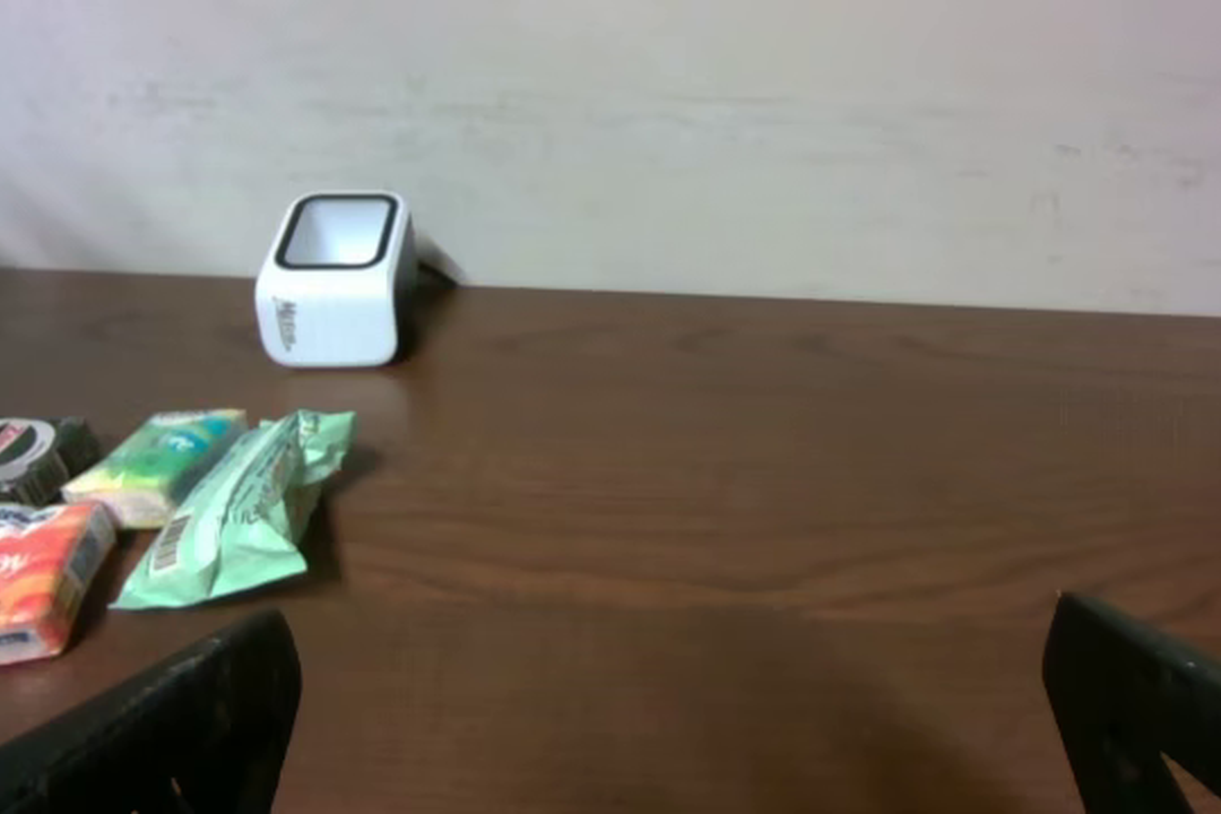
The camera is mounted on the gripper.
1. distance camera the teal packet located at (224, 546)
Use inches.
approximately 11.7 inches
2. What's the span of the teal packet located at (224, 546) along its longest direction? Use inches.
approximately 4.1 inches
